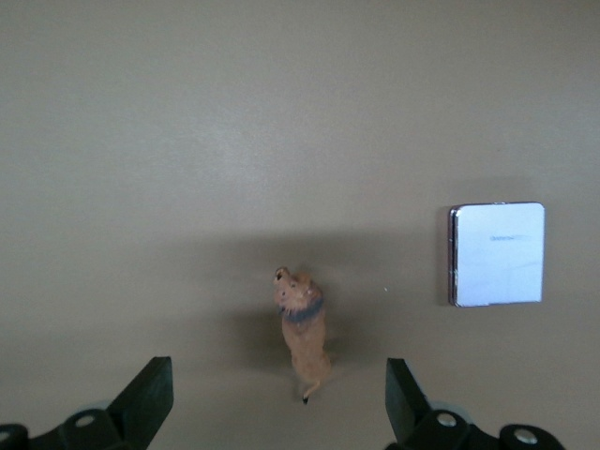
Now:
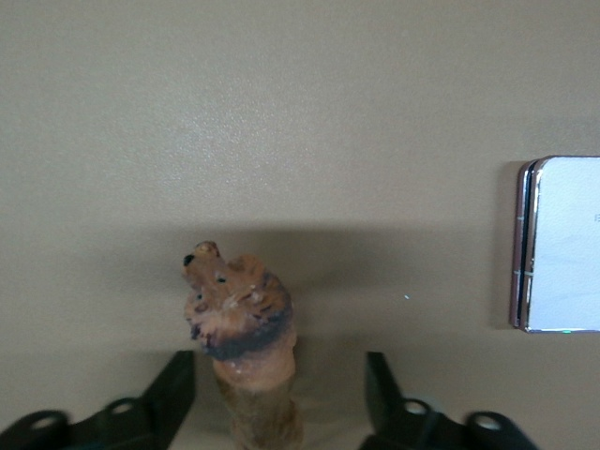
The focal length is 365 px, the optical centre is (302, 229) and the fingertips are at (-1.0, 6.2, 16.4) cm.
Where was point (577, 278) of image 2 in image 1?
[483, 274]
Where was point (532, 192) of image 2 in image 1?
[454, 225]
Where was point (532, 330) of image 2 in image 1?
[459, 304]
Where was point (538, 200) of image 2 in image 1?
[458, 230]
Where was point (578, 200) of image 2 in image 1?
[480, 229]
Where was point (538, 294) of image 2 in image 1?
[461, 284]
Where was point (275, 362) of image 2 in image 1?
[316, 323]
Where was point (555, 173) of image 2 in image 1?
[467, 215]
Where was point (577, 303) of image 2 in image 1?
[483, 288]
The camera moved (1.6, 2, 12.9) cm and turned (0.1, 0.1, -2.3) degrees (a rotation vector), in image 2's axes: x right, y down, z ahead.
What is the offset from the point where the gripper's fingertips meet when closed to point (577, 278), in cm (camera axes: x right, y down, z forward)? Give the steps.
Match in image 1: (483, 274)
Lens distortion: small
Corrected for the turn = (483, 274) rotated by (-0.1, -0.1, 2.3) degrees = (480, 282)
Parallax in x = 480 - 577 = -97 px
Pixels from centre = 480 - 302 = 178 px
Depth = (focal length × move right - pixels from centre × move ahead) / parallax = (365 × 1.6 - 178 × 12.9) / (-97) = (584 - 2296.2) / (-97) = -1712.2 / (-97) = 17.7 cm
Right of the camera ≈ 13.5 cm
Down from the camera ≈ 2.5 cm
From the fingertips = (right, down, depth) - fingertips = (13.5, 2.5, 17.7) - (-1.0, 6.2, 16.4) = (14.5, -3.7, 1.3) cm
Would the fingertips close on that exact spot? no
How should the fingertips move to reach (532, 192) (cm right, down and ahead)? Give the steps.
Match in image 1: (454, 225)
Lens distortion: small
Corrected for the turn = (454, 225) rotated by (-0.1, -0.1, 2.3) degrees = (453, 232)
Parallax in x = 453 - 532 = -79 px
Pixels from centre = 453 - 302 = 151 px
Depth = (focal length × move right - pixels from centre × move ahead) / parallax = (365 × 1.6 - 151 × 12.9) / (-79) = (584 - 1947.9) / (-79) = -1363.9 / (-79) = 17.3 cm
Right of the camera = (x - centre x) × depth / focal length = (532 - 302) × 17.3 / 365 = 10.9 cm
Down from the camera = (y - centre y) × depth / focal length = (192 - 229) × 17.3 / 365 = -1.8 cm
From the fingertips = (right, down, depth) - fingertips = (10.9, -1.8, 17.3) - (-1.0, 6.2, 16.4) = (11.9, -8.0, 0.9) cm
Would the fingertips close on that exact spot? no
